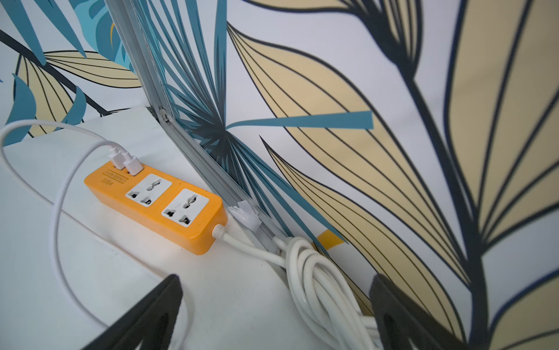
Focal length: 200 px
Would the hand remain short of the orange power strip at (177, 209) following a 0.076 metres forward move along its axis? Reply YES or NO.
=> YES
Where is the orange power strip left-right relative to the gripper fingers, and how far? [meters]
=> 0.101 metres to the left
